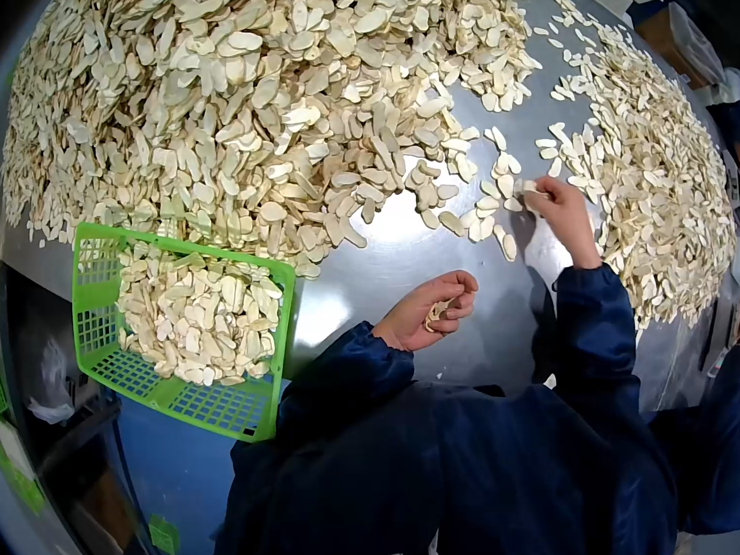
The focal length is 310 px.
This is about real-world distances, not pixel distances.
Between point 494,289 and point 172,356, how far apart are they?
0.461 meters

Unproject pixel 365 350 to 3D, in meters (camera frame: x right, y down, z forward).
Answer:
(-0.006, 0.084, 0.350)

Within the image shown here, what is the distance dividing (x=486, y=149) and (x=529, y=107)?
14.0cm

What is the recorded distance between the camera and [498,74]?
14.60 inches

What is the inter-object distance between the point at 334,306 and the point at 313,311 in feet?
0.094

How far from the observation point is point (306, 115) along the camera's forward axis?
27.9cm

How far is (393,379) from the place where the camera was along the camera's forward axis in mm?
361

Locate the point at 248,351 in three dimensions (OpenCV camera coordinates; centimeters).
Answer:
(-16.0, 9.3, 37.0)

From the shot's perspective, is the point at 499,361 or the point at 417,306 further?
the point at 499,361

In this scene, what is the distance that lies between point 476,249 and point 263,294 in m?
0.289

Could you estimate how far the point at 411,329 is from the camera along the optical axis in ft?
1.175

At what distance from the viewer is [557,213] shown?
1.053ft

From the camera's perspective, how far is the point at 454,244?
399mm

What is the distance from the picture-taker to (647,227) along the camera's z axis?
371mm

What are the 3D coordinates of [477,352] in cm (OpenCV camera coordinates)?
(15.3, 10.8, 41.1)

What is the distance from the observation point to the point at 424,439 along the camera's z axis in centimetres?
21.5

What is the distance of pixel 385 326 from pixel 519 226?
0.241 metres

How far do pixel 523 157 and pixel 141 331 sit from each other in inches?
25.12

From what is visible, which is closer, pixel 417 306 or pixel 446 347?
pixel 417 306

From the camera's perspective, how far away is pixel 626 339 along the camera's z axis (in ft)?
0.956
